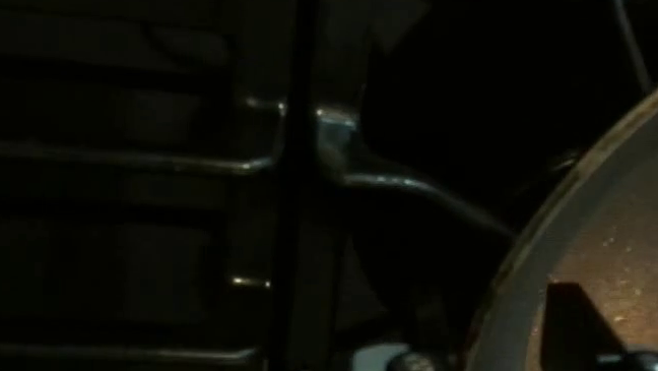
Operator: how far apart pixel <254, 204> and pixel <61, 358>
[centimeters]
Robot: around 6.7 centimeters
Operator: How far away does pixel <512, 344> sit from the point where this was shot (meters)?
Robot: around 0.168 meters
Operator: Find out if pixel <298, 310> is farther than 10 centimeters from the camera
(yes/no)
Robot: yes
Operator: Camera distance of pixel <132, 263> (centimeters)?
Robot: around 21.7 centimeters
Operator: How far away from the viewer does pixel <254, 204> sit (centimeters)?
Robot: around 20.8 centimeters
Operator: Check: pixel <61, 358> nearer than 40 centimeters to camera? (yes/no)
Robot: yes
